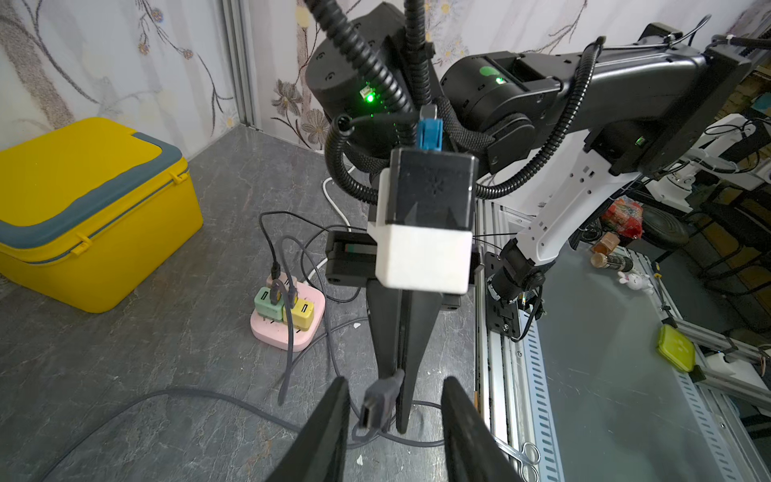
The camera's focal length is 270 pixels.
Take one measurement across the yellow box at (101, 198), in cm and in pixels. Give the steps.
Real span: about 27.4 cm
Edge pixels: (101, 118), (101, 312)
Apparent span = 312 - 118 = 194 px
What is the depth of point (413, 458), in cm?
38.3
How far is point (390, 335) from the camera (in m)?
0.151
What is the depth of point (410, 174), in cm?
8.7
